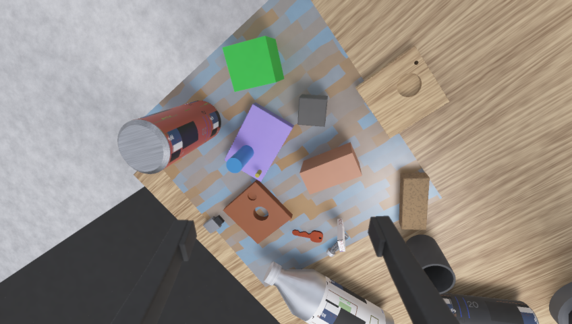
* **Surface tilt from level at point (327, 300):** 50 degrees
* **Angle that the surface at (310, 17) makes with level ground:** 0 degrees
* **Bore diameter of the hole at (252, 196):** 0.013 m
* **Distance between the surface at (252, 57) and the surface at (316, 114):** 0.093 m
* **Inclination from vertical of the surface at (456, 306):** 23 degrees
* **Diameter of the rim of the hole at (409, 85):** 0.026 m
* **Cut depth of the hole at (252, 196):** 0.004 m
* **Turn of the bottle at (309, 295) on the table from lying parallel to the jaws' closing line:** 30 degrees
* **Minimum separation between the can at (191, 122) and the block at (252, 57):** 0.051 m
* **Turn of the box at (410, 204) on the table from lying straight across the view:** 84 degrees
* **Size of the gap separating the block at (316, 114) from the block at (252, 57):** 0.028 m
